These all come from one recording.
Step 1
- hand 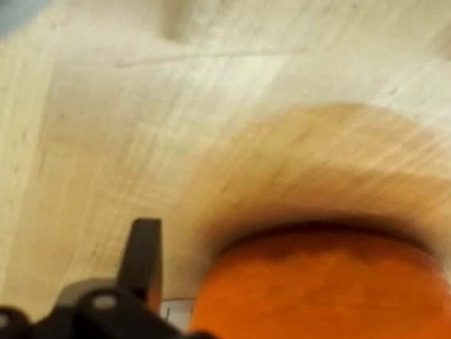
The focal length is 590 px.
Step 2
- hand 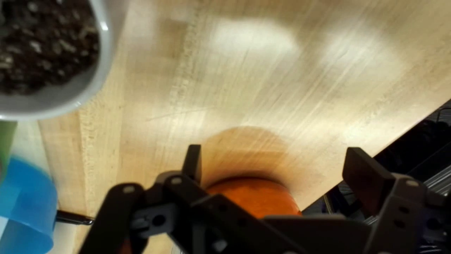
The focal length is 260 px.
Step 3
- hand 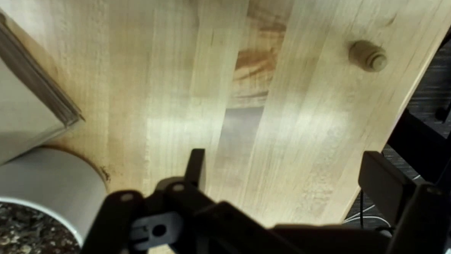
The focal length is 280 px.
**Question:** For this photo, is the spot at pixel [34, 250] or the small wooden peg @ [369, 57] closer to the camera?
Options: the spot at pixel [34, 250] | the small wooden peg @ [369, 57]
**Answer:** the small wooden peg @ [369, 57]

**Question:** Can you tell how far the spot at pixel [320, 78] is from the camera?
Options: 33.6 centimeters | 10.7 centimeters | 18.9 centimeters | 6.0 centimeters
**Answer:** 18.9 centimeters

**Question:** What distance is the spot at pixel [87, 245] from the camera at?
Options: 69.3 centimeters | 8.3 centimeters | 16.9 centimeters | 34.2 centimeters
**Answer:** 8.3 centimeters

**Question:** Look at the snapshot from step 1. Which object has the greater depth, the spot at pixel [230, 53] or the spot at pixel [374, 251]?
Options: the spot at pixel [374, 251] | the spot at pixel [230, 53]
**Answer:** the spot at pixel [374, 251]

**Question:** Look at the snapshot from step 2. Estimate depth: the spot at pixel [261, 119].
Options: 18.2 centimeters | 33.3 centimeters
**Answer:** 18.2 centimeters

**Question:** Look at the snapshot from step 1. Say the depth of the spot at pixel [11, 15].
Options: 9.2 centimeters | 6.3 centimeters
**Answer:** 6.3 centimeters

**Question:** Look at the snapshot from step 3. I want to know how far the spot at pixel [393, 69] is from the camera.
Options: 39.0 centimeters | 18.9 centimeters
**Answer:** 18.9 centimeters

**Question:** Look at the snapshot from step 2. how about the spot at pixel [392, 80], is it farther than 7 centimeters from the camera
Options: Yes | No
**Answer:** Yes

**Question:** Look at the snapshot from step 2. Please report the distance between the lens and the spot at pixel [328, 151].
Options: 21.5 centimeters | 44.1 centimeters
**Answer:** 21.5 centimeters

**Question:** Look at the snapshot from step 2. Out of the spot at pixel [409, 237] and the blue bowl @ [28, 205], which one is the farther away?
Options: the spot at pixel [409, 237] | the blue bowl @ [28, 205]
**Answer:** the blue bowl @ [28, 205]

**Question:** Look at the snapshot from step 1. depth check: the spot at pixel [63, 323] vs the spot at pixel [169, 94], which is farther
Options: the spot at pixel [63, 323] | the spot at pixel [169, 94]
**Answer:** the spot at pixel [169, 94]

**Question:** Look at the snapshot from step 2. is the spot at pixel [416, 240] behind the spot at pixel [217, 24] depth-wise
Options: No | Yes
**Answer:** No

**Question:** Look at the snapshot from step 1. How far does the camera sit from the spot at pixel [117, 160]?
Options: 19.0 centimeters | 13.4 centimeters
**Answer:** 19.0 centimeters

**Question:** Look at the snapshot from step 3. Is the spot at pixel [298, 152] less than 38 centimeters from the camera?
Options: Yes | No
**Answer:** Yes

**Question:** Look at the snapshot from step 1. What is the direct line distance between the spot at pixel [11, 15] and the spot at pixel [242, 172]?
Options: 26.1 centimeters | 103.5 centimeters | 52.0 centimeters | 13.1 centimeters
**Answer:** 13.1 centimeters

